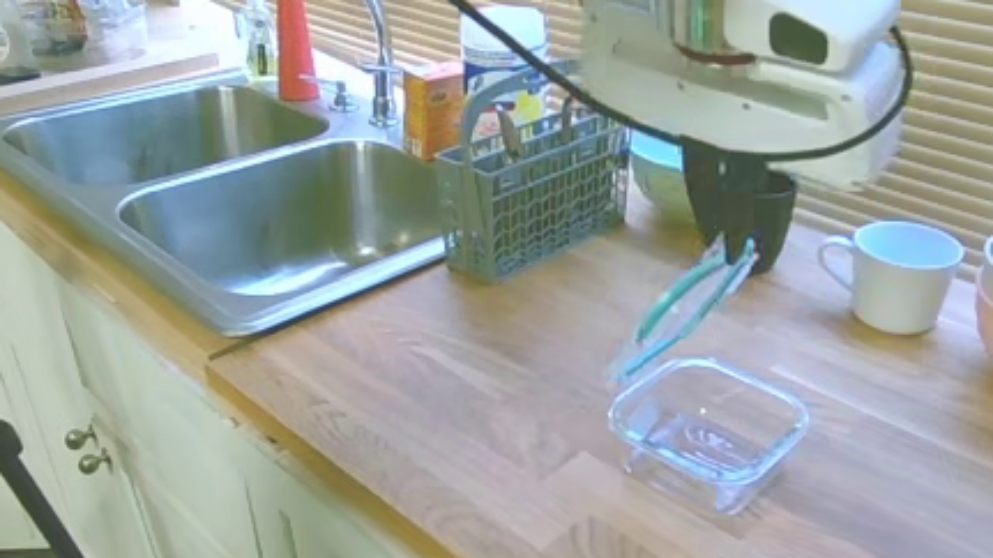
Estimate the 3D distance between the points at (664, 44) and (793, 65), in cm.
9.1
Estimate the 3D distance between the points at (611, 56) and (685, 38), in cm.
8.7
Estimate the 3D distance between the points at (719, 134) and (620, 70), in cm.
7.4
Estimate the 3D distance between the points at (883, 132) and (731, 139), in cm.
9.1
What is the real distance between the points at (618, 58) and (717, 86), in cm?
7.0
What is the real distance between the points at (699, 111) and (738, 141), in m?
0.029
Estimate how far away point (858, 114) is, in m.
0.460
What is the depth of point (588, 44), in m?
0.559
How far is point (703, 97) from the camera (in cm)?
52.7
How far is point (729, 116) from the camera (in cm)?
52.3
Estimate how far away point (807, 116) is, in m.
0.488
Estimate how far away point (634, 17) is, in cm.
52.2
